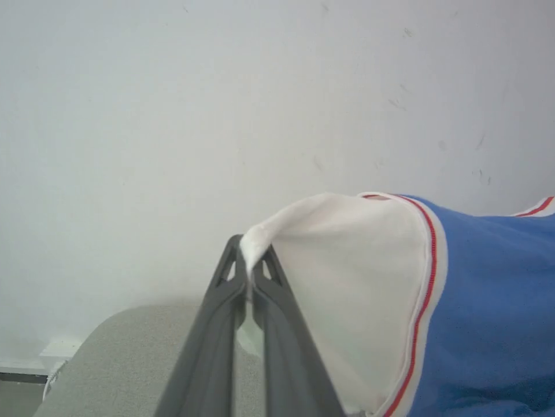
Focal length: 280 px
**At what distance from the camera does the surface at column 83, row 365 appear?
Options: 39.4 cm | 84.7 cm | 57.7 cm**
39.4 cm

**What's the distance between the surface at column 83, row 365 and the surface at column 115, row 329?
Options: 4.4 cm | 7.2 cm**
7.2 cm

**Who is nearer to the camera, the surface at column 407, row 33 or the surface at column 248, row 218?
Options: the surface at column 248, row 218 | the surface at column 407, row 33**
the surface at column 407, row 33

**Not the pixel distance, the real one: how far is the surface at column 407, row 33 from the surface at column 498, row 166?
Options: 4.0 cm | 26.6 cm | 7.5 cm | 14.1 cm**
26.6 cm

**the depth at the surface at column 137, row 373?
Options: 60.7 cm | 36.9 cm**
36.9 cm

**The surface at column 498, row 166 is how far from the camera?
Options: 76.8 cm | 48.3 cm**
48.3 cm

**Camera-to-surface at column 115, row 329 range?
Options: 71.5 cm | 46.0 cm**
46.0 cm

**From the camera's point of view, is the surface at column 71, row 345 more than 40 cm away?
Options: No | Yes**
Yes

